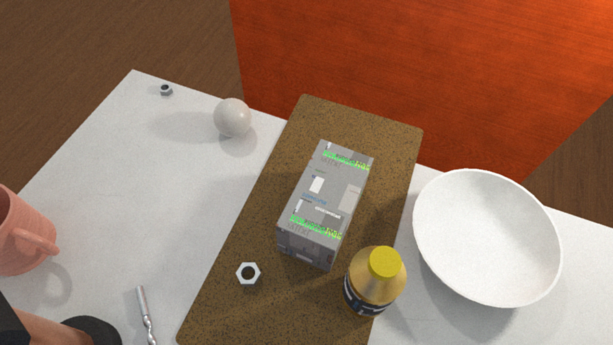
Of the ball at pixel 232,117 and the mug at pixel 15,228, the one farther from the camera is the ball.
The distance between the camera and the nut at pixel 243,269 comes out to 454 millimeters.
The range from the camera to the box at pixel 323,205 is 426 millimeters.
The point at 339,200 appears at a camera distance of 429 millimeters.
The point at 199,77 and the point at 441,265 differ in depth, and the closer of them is the point at 441,265.
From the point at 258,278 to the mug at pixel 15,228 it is 269 millimeters.
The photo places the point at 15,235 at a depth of 401 millimeters.
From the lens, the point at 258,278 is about 453 millimeters away.
